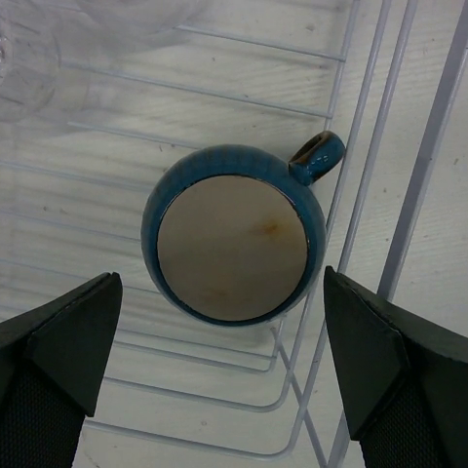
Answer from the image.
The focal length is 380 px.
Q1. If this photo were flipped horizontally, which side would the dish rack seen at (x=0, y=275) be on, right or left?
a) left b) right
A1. b

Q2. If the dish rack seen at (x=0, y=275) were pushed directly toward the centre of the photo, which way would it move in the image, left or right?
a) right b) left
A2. a

